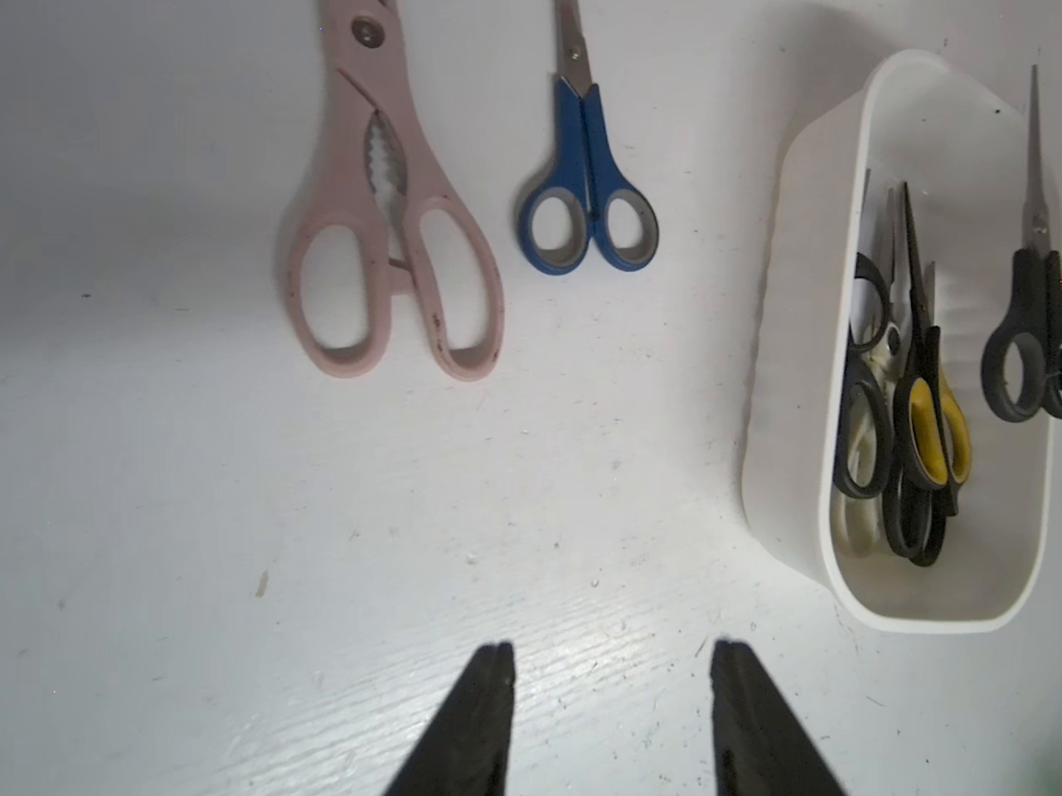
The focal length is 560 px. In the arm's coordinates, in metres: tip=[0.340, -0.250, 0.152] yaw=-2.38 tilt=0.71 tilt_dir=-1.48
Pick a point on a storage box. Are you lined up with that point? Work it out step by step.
Storage box: pixel (785, 380)
Spot straight below the gripper: (447, 512)
Error right in the picture: about 0.142 m
Error up in the picture: about 0.048 m
Picture right, in the arm's axes = (cos(yaw), sin(yaw)) = (cos(-2.38), sin(-2.38)) = (-0.724, -0.690)
Picture up, in the arm's axes = (-sin(yaw), cos(yaw)) = (0.690, -0.724)
Move = error right * picture right + error up * picture up = 0.142 * (-0.724, -0.690) + 0.048 * (0.690, -0.724) = (-0.070, -0.133) m
New position = tip + move = (0.340, -0.250) + (-0.070, -0.133) = (0.270, -0.383) m
Distance to move = sqrt((-0.070)^2 + (-0.133)^2) = 0.150 m
Lined up (within 0.02 m)? 0.150 >= 0.02, so no
